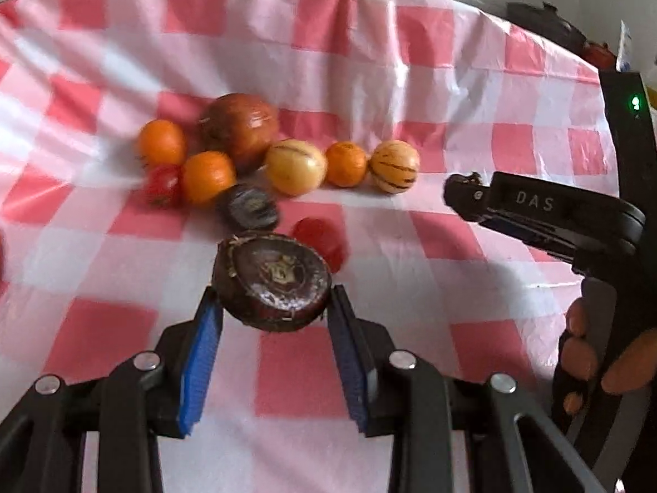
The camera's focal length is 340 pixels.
Using the small dark mangosteen seen at (251, 206) as the anchor, which vertical direction in the image is the dark purple mangosteen seen at (273, 286)? Answer up or down. Down
Express, in the camera's frame, the shift needed to bring the dark purple mangosteen seen at (273, 286) to the location of the red-brown pomegranate seen at (242, 127): left/right, up/down, forward/back. (Unit: mm) 25 mm to the left, 88 mm up, 144 mm forward
If the gripper picked up the small dark mangosteen seen at (251, 206), would it bring it closer to the camera or farther from the camera to place it at the dark purple mangosteen seen at (273, 286)? Closer
Check this for me: is the dark purple mangosteen seen at (273, 286) narrower than 20 mm? Nope
